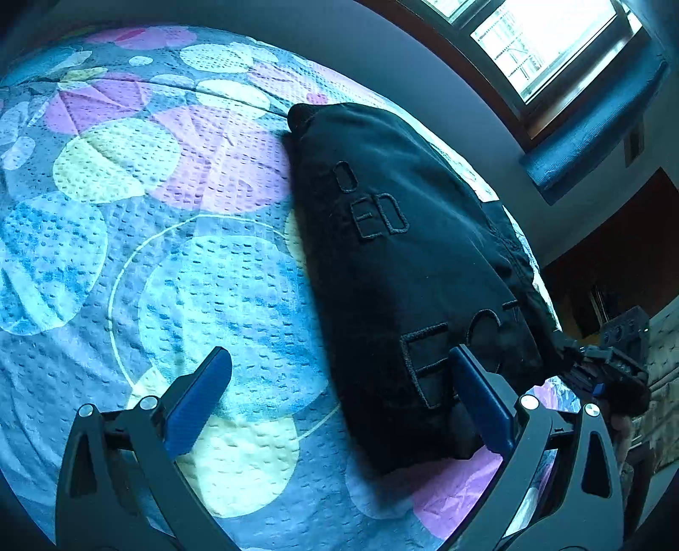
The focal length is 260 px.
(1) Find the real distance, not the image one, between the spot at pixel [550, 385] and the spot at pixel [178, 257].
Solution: ~519 mm
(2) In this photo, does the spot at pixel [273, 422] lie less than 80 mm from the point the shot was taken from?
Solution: No
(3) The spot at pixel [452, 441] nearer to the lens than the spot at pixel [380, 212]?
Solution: Yes
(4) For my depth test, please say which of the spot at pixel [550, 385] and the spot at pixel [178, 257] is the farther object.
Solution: The spot at pixel [550, 385]
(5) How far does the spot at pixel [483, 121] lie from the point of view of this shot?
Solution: ~709 mm
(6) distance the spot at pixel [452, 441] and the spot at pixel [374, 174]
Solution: ~162 mm
